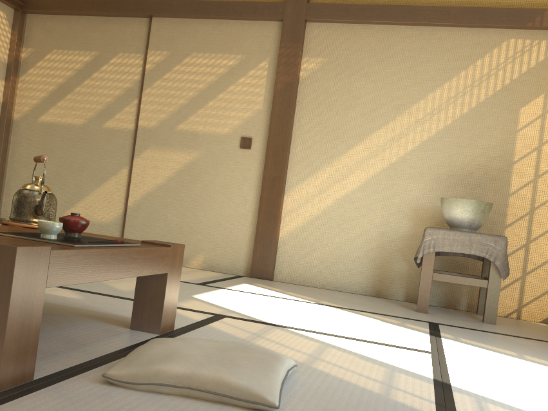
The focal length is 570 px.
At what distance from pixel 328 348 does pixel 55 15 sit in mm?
4705

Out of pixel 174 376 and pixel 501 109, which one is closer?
pixel 174 376

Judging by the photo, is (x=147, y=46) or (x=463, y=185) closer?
(x=463, y=185)

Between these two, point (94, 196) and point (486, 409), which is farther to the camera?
point (94, 196)

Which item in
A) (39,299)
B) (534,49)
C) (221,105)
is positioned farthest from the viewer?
(221,105)

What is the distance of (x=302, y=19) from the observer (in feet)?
15.9

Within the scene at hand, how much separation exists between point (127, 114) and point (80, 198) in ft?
2.97

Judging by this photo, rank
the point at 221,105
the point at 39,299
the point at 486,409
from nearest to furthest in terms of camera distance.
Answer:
the point at 39,299
the point at 486,409
the point at 221,105

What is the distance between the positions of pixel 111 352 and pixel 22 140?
14.4 feet

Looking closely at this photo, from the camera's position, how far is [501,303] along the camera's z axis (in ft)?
14.4

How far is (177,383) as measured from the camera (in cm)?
149

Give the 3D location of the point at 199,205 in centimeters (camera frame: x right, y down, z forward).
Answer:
(-66, 0, 507)

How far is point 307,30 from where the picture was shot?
4915mm

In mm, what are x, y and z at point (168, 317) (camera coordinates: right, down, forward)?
(-416, 443, 2239)

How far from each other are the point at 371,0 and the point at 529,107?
1.54 meters

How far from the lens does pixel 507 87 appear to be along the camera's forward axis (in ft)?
14.7

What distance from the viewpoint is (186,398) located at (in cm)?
148

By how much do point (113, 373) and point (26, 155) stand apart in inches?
182

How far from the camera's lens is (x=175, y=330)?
2.31m

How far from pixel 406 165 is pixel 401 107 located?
19.0 inches

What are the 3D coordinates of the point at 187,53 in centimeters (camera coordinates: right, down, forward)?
(-79, -138, 519)

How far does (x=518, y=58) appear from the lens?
448 centimetres

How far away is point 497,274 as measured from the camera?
381 centimetres
